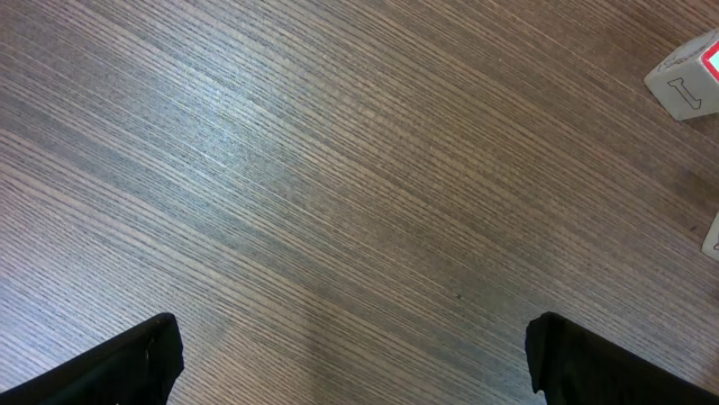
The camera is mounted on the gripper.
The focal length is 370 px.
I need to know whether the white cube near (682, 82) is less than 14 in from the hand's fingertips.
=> yes
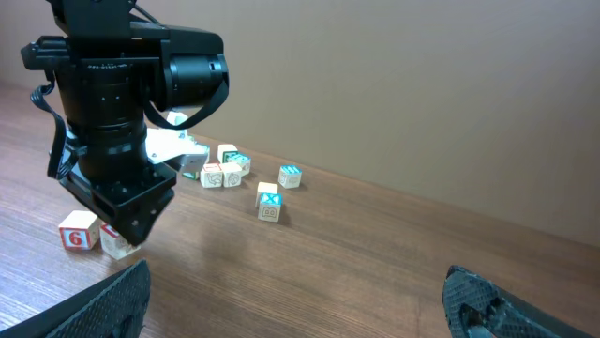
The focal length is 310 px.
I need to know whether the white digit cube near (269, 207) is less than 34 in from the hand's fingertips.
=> yes
